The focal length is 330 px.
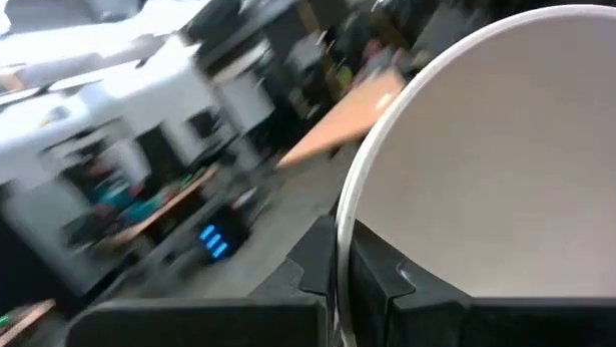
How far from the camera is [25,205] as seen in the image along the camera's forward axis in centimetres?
290.7

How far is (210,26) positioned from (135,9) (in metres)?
1.122

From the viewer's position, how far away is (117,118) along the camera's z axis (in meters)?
3.480

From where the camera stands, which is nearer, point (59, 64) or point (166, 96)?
point (59, 64)

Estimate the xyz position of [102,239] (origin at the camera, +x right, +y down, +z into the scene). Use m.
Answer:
(-2.087, 0.667, 3.259)

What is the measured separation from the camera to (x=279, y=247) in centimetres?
298.5

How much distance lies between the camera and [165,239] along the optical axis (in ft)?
11.156

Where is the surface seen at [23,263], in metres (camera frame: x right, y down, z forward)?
(-2.344, 0.739, 2.632)

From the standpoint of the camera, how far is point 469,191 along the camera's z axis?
5.77 inches

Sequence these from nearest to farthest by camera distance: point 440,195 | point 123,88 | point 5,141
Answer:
point 440,195, point 5,141, point 123,88

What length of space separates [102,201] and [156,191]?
55.6cm

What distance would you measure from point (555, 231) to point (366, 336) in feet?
0.432

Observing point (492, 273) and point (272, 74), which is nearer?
point (492, 273)

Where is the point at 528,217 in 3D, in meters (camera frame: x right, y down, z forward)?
(0.105, 0.021, 0.153)

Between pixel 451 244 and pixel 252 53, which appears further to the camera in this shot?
pixel 252 53

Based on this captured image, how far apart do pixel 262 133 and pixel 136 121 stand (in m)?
1.469

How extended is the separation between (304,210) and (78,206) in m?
2.241

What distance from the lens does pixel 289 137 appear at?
420.7 cm

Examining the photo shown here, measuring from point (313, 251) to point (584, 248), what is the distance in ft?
0.500

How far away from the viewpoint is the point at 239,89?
4.046m

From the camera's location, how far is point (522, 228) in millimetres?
152

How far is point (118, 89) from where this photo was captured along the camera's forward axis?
137.90 inches

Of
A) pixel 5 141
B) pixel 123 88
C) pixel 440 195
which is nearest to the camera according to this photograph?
pixel 440 195
